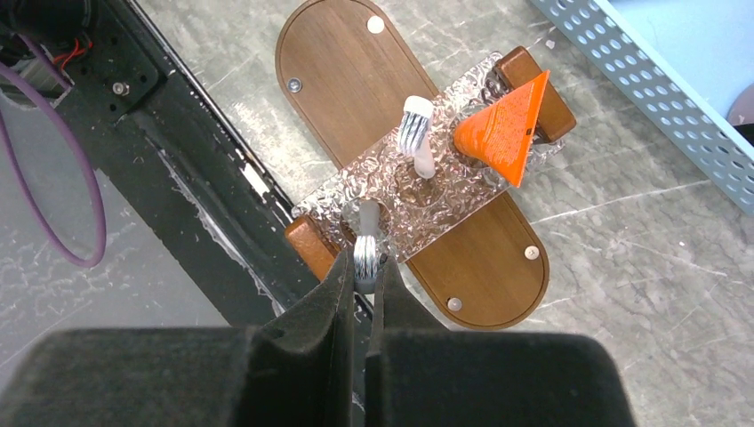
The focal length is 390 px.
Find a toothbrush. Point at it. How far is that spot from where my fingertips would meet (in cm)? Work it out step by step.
Where the fingertips would meet: pixel (369, 260), depth ≈ 14.9 cm
Toothbrush: pixel (414, 128), depth ≈ 13.0 cm
Ahead = object depth − fingertip depth = 13.0 − 14.9 = -1.9 cm
Right of the fingertips ≈ 1.6 cm
Down from the fingertips ≈ -4.7 cm
Distance = √(ahead² + right² + down²) = √((-1.9)² + 1.6² + (-4.7)²) = 5.3 cm
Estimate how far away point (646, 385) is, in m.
0.349
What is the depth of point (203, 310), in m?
0.375
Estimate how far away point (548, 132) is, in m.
0.233
